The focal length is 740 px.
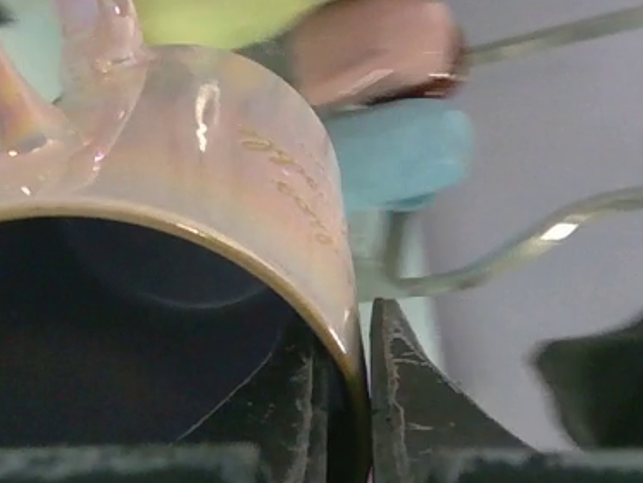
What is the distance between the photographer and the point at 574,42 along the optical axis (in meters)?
0.776

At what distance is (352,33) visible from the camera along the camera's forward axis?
56.3cm

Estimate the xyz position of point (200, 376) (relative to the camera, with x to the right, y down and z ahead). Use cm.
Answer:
(-2.7, 3.0, 16.9)

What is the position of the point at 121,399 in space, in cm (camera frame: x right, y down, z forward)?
(-4.2, 3.4, 16.2)

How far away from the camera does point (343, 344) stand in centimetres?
10.6

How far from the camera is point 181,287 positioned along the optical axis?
0.178m

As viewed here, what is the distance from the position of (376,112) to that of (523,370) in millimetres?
433

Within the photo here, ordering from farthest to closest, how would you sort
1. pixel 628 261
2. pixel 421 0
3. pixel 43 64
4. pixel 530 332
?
1. pixel 530 332
2. pixel 628 261
3. pixel 421 0
4. pixel 43 64

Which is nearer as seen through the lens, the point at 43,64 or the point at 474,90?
the point at 43,64

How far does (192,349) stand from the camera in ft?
0.566

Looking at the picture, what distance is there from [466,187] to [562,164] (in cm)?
11.8

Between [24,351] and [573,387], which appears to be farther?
[573,387]

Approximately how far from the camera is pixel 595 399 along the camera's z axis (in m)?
0.335

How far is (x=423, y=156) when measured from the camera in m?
0.557

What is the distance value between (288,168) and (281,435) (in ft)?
0.194

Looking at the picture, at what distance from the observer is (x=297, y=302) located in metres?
0.106

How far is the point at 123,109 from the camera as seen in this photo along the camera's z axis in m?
0.126

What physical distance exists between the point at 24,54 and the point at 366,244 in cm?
33.3

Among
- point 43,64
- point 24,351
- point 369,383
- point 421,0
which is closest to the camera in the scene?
point 369,383

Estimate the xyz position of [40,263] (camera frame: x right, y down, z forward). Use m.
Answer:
(-0.060, 0.005, 0.163)

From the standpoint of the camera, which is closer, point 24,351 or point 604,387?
point 24,351

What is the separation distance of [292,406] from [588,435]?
0.954ft

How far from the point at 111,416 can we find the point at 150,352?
17 mm
